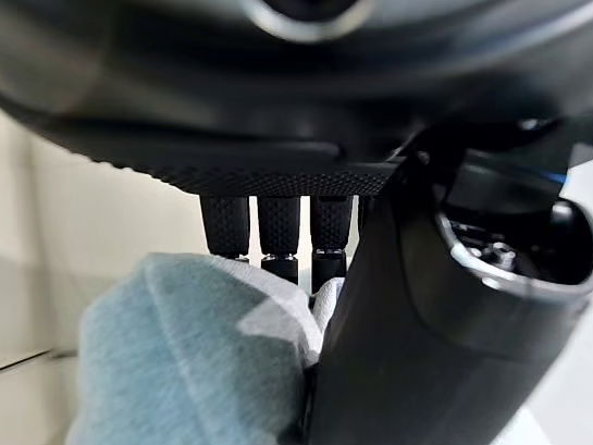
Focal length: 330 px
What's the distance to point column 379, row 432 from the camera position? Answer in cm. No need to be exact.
7 cm.
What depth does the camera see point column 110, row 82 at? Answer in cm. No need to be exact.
5 cm.
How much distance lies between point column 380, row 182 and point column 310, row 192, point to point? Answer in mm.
18 mm.
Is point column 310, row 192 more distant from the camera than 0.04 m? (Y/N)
Y.
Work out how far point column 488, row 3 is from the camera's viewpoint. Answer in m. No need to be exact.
0.04 m.
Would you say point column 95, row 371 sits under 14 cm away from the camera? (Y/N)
Y.
